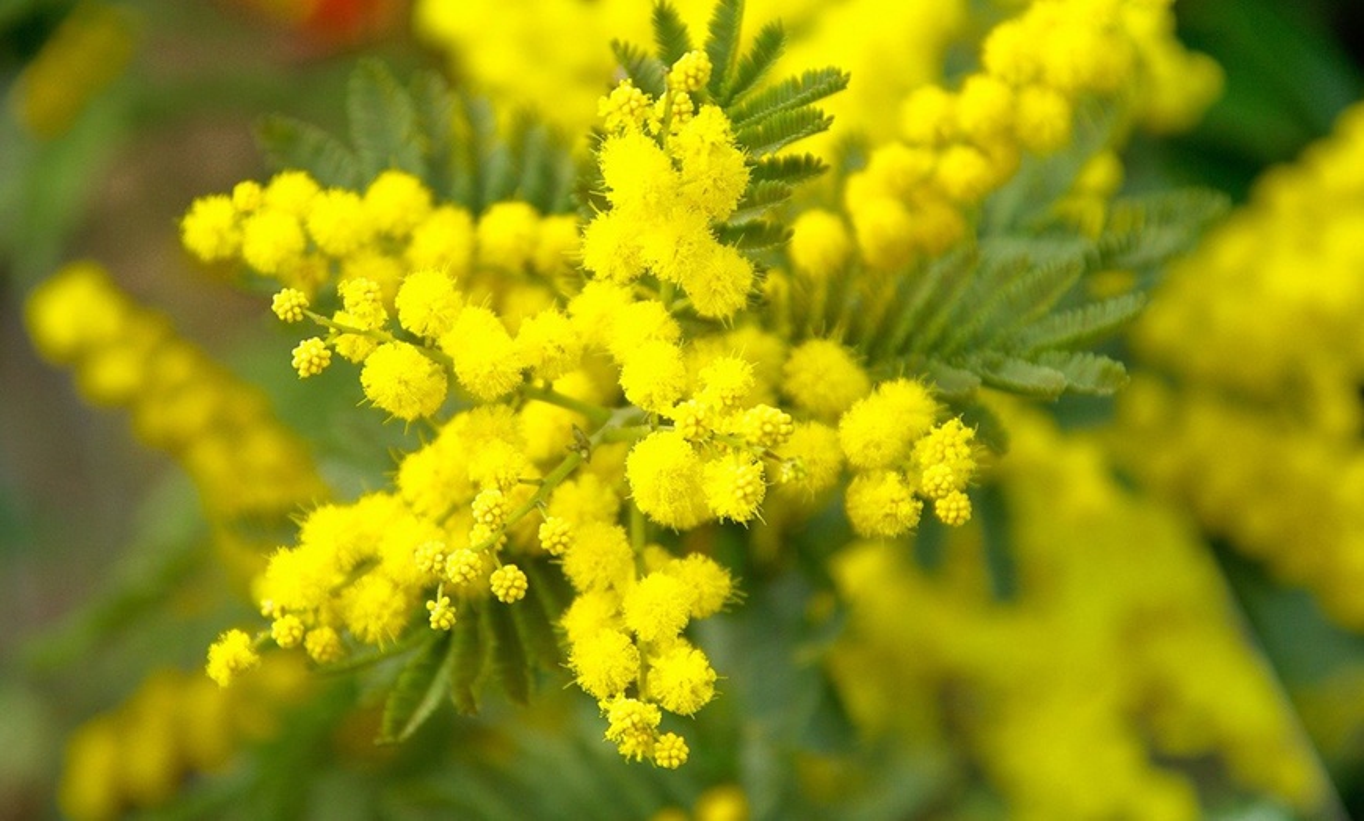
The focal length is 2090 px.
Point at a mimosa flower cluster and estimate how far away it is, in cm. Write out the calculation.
Location: (566, 408)
Endpoints: (190, 245), (974, 464)
Size in the image = √((974 − 190)² + (464 − 245)²) = 814 px
True size ≈ 7.4 cm
Distance = focal length × true size ÷ size in the image = 2090 × 7.4 ÷ 814 = 19.0 cm
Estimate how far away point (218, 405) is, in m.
0.262
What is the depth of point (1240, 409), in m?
0.287
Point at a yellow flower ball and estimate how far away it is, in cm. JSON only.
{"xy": [403, 381], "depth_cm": 18.7}
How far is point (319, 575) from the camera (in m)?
0.191
